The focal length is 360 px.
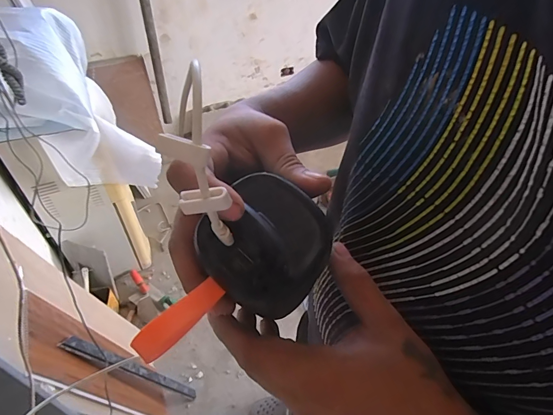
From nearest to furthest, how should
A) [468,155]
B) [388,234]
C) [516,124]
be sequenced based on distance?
[516,124] < [468,155] < [388,234]

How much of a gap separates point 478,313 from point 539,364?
0.121 feet

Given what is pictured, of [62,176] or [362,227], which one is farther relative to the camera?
[62,176]

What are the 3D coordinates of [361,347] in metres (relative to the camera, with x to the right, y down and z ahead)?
(0.052, 0.085, 0.221)

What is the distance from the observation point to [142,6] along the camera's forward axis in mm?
1679

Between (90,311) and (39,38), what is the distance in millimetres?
812

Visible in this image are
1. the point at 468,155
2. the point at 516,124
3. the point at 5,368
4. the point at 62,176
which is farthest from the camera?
the point at 62,176

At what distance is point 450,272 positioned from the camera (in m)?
0.23

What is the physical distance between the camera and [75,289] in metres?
1.12

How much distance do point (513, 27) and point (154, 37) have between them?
1.95 metres

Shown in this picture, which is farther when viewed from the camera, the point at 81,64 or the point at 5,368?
the point at 81,64

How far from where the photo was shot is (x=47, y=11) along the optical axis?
106.7cm

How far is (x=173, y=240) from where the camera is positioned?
9.04 inches

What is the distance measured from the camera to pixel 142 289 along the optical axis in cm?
153.2

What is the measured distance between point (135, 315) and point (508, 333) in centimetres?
147.5

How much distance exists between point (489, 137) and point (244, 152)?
148 millimetres

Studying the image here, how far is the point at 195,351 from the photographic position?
4.465 feet

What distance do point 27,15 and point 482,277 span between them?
1.29 meters

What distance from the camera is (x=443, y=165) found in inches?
8.59

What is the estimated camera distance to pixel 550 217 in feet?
0.56

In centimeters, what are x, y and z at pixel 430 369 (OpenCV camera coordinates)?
(9.4, 9.9, 22.1)

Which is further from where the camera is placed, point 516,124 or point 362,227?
point 362,227

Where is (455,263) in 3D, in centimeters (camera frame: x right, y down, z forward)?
(11.2, 3.5, 22.5)
